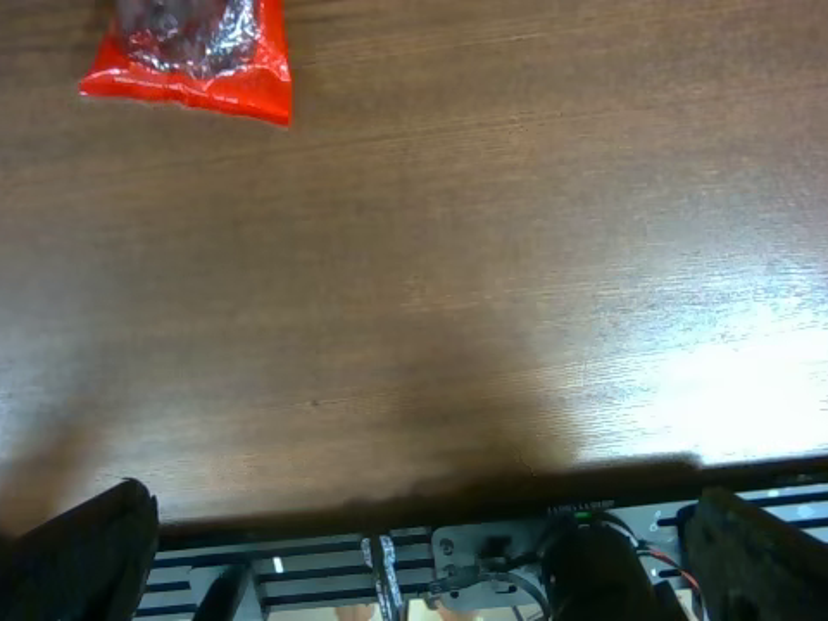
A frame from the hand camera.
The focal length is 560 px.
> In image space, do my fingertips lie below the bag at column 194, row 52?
yes
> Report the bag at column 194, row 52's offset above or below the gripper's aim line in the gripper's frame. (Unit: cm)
up: 7.2 centimeters
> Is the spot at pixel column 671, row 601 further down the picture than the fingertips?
yes
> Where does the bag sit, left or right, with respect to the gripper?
left
